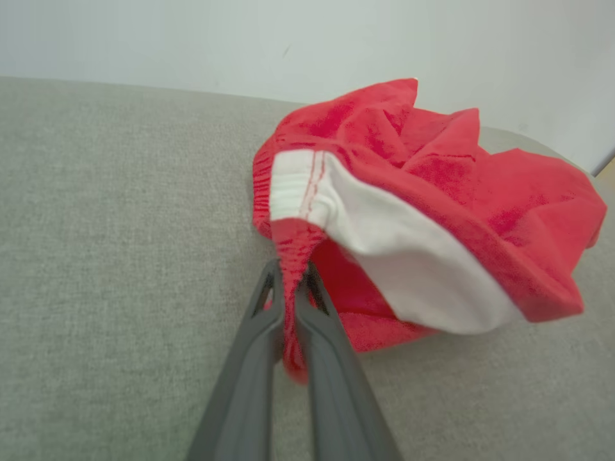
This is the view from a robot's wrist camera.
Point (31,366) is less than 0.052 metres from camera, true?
Nope
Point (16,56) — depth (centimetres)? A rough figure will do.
It's roughly 41 centimetres from the lens.
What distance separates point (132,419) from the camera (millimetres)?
Roughly 97 millimetres.
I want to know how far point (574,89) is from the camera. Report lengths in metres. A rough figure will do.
0.89 metres, roughly.
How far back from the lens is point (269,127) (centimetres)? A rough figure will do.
About 26 centimetres.
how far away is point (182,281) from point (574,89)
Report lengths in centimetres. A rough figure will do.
About 117 centimetres.
